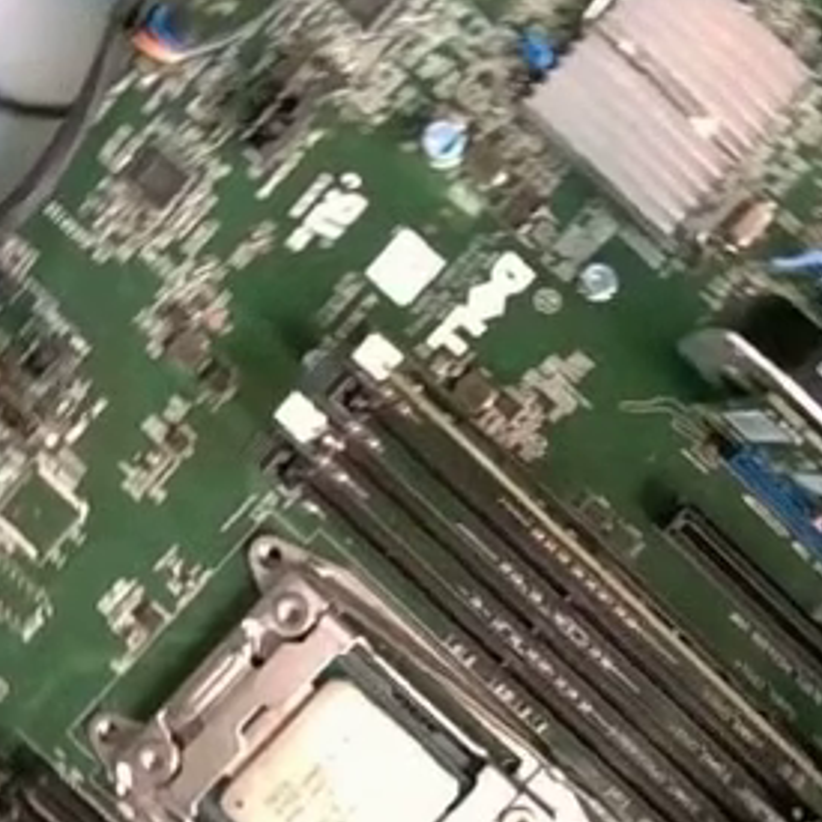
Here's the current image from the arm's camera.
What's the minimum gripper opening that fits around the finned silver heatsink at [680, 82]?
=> 4.5 cm
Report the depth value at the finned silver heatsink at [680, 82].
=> 24.6 cm
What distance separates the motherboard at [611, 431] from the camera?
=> 26.5 cm
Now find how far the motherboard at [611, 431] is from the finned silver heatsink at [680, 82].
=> 7.5 cm
